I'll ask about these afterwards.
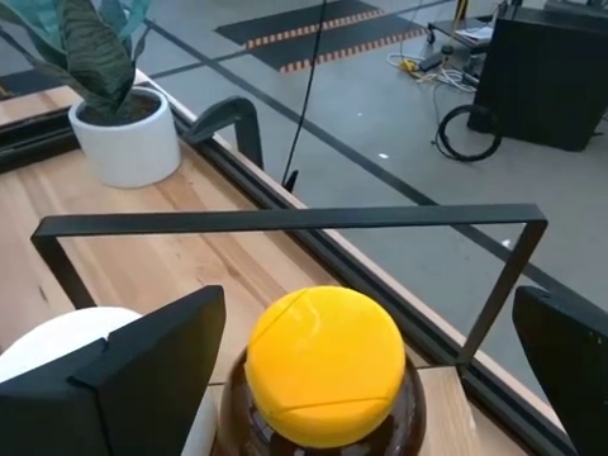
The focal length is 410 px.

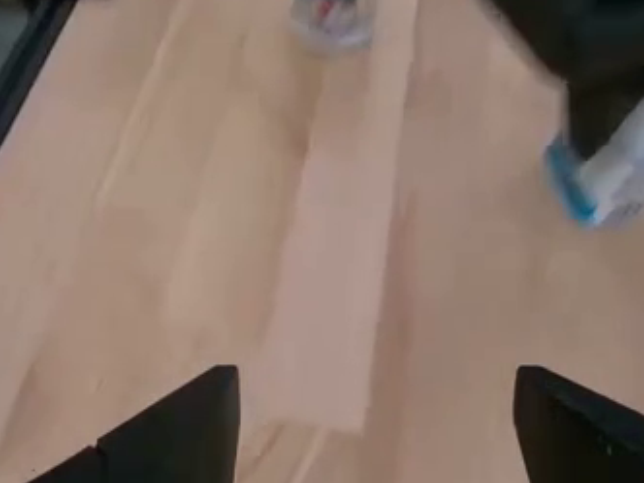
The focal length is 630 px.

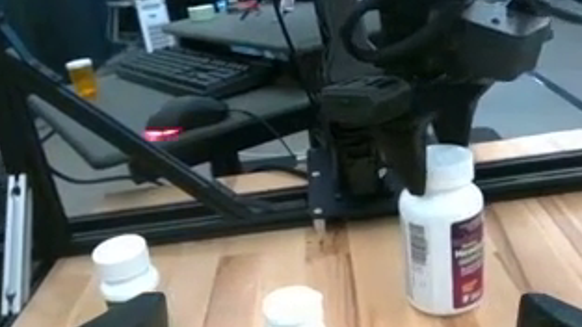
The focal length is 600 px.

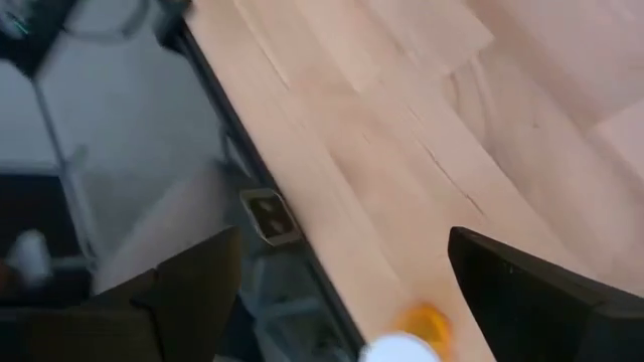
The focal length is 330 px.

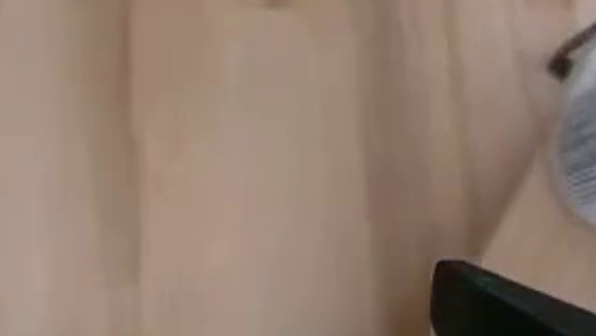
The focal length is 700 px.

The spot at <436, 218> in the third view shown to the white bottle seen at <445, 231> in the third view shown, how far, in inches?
Approximately 0.5 inches.
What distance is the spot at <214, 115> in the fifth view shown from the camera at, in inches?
Roughly 13.5 inches from the viewpoint.
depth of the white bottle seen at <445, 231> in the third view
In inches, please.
It's about 17.8 inches away.
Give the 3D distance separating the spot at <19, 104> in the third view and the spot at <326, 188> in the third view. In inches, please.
Approximately 13.4 inches.
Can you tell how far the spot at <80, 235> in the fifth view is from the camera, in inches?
I'd estimate 12.4 inches.
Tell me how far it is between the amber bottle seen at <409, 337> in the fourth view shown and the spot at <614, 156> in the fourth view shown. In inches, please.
My estimate is 6.0 inches.
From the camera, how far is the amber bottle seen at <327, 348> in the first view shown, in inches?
The depth is 4.6 inches.
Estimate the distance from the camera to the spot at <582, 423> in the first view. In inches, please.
3.1 inches, roughly.
